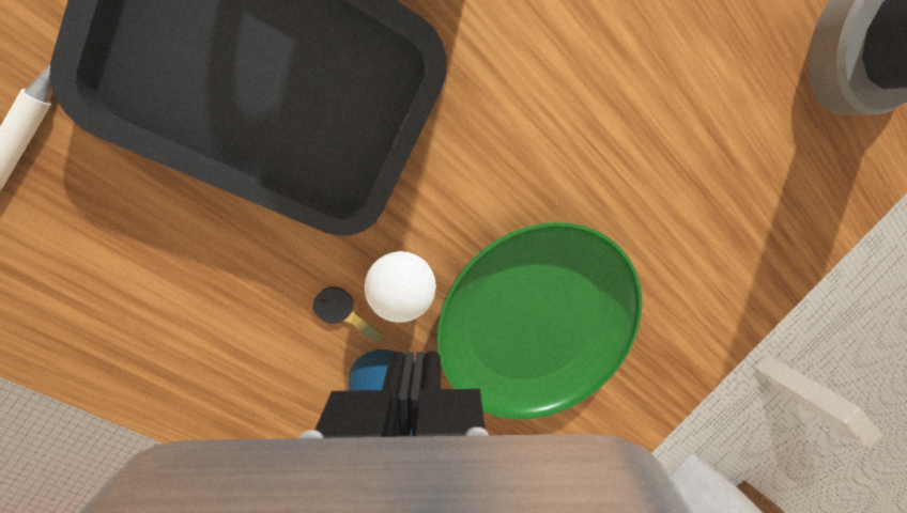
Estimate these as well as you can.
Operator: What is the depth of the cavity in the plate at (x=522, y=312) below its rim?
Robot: 14mm
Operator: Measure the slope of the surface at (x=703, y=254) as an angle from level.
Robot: 0°
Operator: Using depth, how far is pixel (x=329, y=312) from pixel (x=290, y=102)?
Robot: 118mm
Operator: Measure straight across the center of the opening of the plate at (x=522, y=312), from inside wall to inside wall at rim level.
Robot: 138mm
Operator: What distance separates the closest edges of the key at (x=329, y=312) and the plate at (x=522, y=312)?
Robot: 36mm
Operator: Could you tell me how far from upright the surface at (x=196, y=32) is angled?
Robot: 90°
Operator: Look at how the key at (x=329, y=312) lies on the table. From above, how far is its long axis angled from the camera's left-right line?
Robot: 47°
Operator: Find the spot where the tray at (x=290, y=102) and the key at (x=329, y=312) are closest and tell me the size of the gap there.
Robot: 37mm
